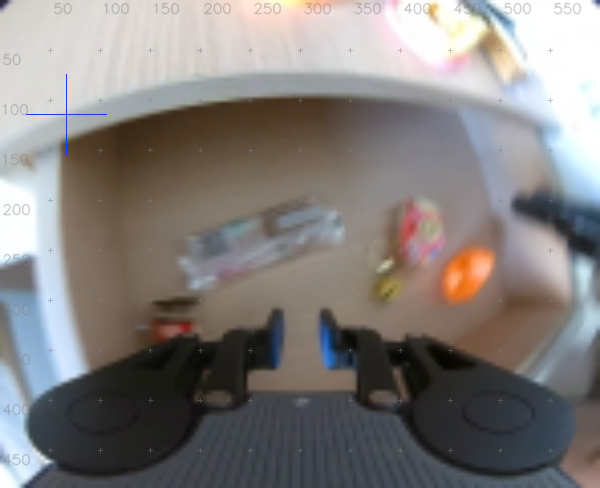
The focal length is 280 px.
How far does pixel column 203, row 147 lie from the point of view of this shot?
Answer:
0.21 metres
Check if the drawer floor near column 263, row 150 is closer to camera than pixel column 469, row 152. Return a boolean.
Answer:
True
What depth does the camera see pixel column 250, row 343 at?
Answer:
0.10 metres
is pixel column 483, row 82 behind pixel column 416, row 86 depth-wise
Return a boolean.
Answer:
True
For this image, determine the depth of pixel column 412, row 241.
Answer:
0.24 metres
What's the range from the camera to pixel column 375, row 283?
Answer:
0.24 metres
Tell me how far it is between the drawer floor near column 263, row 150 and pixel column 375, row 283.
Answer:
0.15 metres
